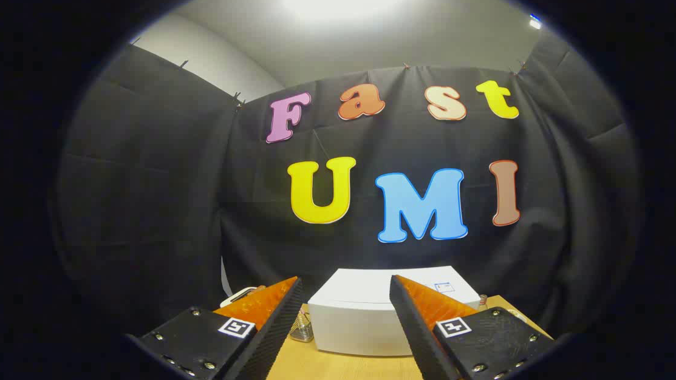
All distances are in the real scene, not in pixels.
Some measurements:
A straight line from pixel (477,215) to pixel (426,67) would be 88 cm long.
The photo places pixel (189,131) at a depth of 78 cm.
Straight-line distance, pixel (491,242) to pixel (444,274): 27 cm.
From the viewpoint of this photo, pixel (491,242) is 57 cm away.
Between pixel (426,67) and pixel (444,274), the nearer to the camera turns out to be pixel (444,274).
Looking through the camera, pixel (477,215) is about 60 cm away.
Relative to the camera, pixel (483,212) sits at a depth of 60 cm.
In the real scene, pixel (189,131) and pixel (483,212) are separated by 140 cm, point to point.
